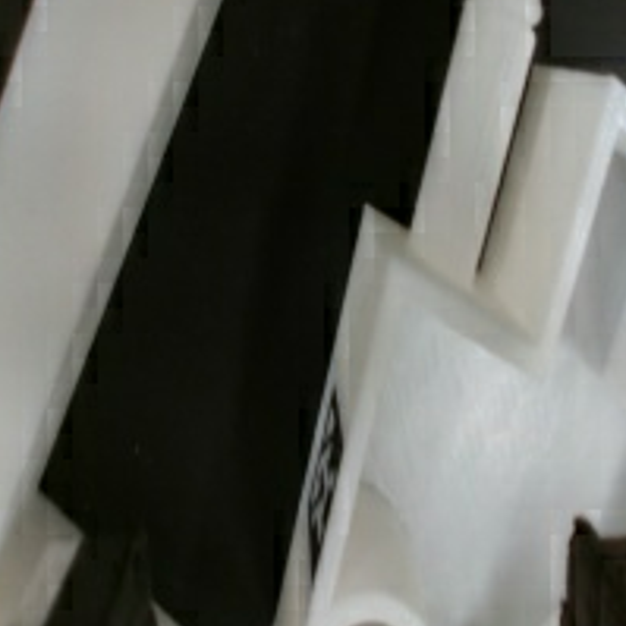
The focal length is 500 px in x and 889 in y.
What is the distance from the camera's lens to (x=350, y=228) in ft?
0.394

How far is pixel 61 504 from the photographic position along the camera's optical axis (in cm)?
12.9

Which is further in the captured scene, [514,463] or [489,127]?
[514,463]

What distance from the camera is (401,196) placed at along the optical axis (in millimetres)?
119

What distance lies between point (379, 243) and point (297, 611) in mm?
54

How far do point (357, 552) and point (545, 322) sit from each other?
0.050 metres

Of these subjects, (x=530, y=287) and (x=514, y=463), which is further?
(x=514, y=463)

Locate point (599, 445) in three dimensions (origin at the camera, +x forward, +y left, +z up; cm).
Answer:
(13.3, -7.8, -2.0)

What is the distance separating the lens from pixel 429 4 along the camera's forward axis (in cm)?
11.2

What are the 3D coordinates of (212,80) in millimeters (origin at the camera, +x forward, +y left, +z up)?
(113, 23, 30)

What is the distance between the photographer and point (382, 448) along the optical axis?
5.16 inches

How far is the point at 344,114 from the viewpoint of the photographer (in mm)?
115

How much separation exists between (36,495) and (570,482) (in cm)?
14.1

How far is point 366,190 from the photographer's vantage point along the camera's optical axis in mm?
119

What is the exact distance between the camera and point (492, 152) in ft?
0.359

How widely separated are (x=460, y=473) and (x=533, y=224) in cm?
4.3

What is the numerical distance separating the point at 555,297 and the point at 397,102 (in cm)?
4.2

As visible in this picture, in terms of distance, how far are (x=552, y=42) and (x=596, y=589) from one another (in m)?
0.073

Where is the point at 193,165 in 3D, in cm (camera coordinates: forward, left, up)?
(11.6, 2.8, 1.9)

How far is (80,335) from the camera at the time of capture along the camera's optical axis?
0.121 m
